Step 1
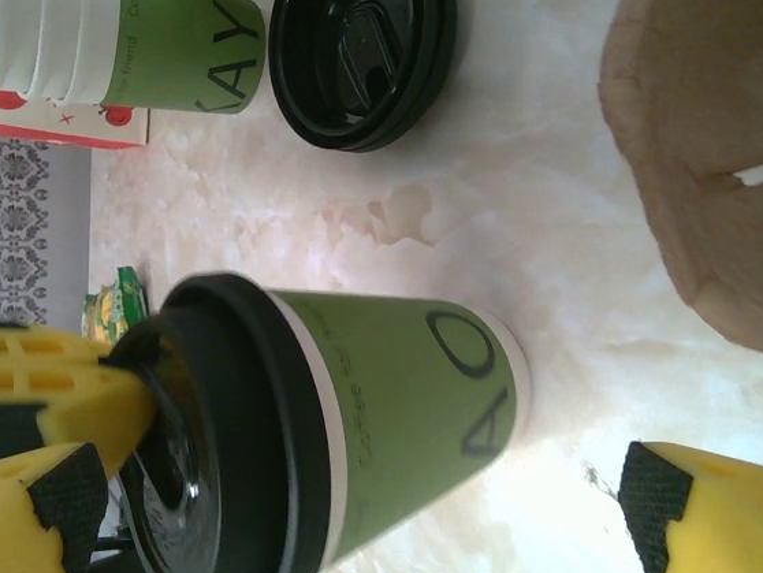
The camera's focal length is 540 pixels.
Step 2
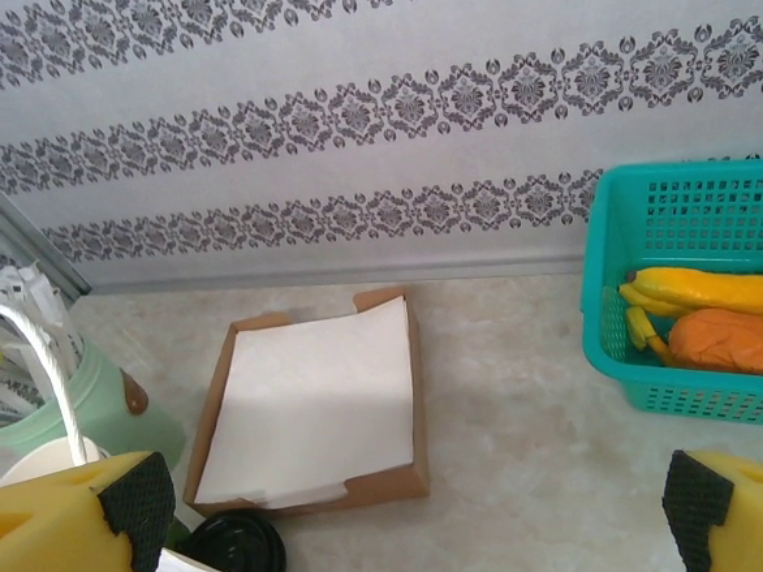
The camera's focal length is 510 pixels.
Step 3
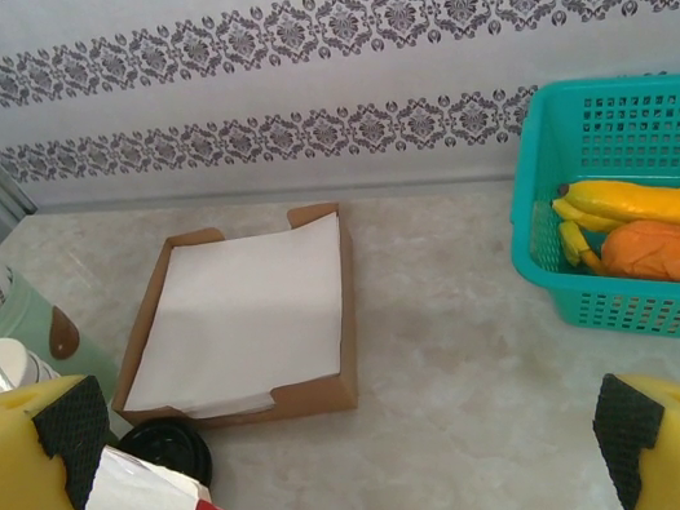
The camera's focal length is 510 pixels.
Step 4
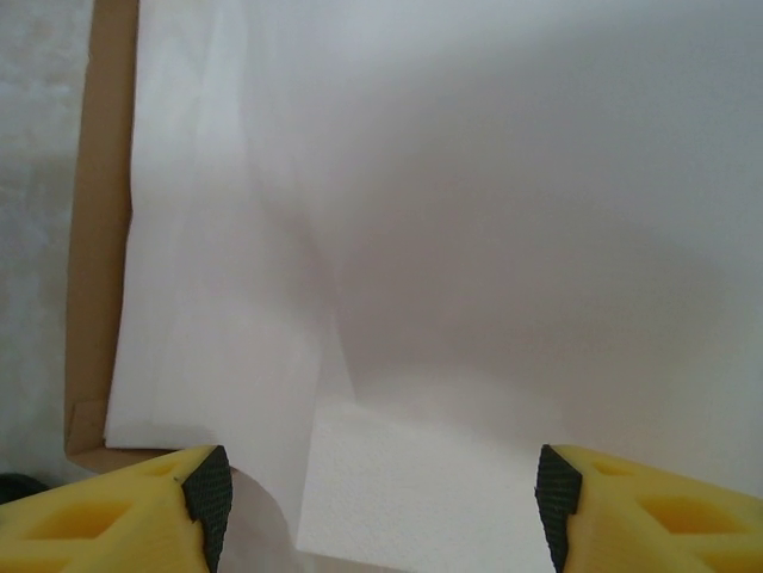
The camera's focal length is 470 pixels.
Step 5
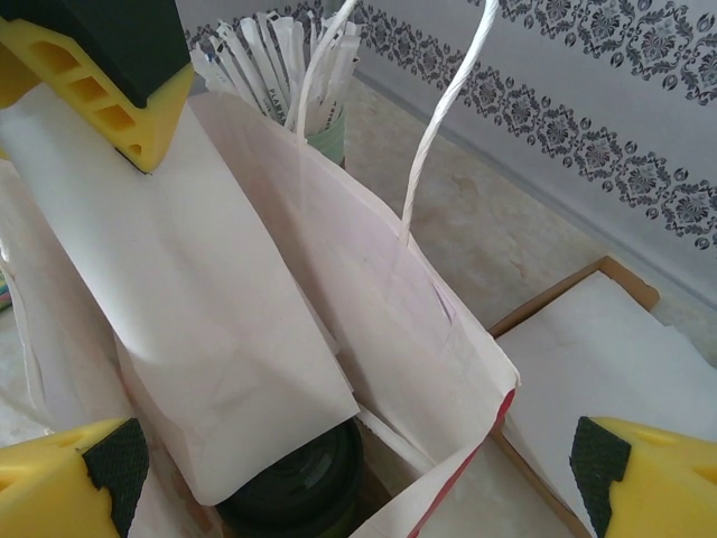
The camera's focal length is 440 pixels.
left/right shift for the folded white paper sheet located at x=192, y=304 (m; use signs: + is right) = -0.07
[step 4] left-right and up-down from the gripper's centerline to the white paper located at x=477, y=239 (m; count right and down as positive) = [0.04, -0.01]
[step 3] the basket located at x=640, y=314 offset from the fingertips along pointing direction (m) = 0.24
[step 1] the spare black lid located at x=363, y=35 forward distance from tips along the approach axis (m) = 0.18
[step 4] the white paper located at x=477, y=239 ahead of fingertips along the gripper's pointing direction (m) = 0.12
